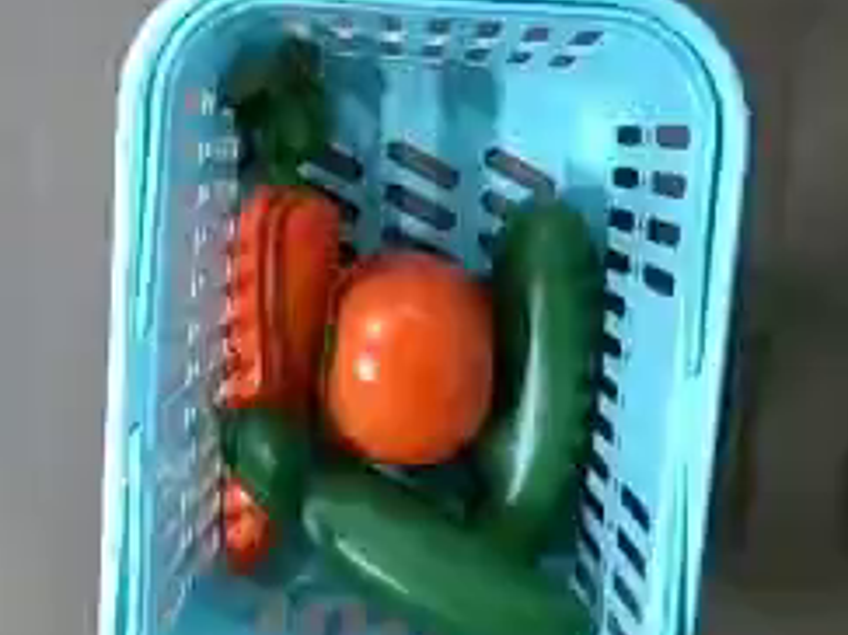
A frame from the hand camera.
<question>teleop here, will the tomato fit between the pads at 4 inches open?
Options: Yes | No</question>
<answer>Yes</answer>
<question>Which is further off, the tomato or the shopping basket?
Options: the shopping basket | the tomato</question>
<answer>the tomato</answer>
<question>Give me the direct distance from the tomato at (413,364) to the shopping basket at (678,392).
Options: 4.4 inches | 2.0 inches | 0.9 inches</question>
<answer>4.4 inches</answer>
